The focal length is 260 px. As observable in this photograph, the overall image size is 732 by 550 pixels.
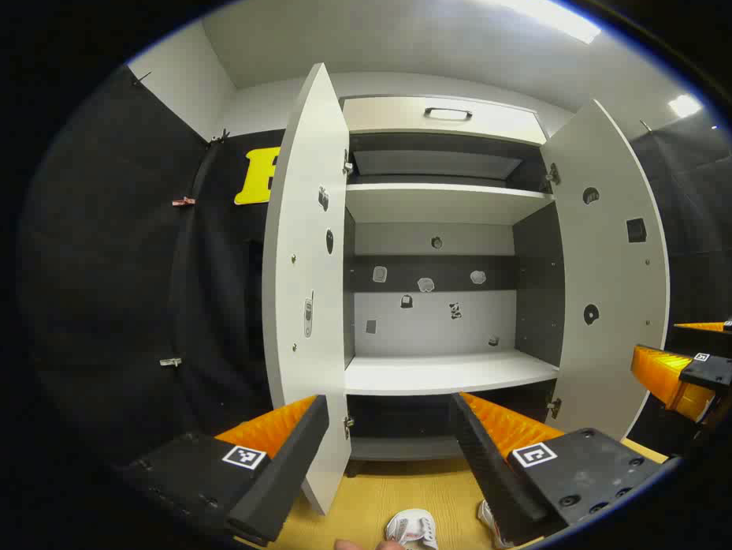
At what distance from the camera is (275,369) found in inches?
7.69

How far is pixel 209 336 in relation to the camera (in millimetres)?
803

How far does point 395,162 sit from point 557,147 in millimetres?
445

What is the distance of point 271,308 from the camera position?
0.657 feet

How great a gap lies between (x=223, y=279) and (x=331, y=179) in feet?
2.348

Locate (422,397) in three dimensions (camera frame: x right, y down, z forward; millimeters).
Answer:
(158, 403, 640)

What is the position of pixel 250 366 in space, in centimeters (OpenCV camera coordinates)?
(-43.8, 38.3, 82.0)

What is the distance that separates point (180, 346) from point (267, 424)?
96.1 cm

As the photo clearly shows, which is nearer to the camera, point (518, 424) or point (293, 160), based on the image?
point (518, 424)

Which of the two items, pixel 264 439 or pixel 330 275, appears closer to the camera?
pixel 264 439

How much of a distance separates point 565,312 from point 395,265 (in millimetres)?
466

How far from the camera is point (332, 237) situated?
38.5 cm

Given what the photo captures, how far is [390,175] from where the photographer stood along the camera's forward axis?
737 mm

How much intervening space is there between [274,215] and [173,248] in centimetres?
92.5

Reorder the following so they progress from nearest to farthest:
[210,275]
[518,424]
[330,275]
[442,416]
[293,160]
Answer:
1. [518,424]
2. [293,160]
3. [330,275]
4. [442,416]
5. [210,275]

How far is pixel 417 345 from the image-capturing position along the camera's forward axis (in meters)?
0.679

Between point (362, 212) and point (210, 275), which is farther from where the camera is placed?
point (210, 275)

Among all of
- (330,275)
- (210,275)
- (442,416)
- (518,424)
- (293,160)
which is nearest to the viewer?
(518,424)

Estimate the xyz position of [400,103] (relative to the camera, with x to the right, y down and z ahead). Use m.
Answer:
(0.075, -0.489, 0.492)

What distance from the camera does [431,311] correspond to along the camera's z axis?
26.90 inches

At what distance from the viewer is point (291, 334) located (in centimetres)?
23.1

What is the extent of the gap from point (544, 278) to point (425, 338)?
0.374 metres

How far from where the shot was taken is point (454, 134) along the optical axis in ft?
1.579
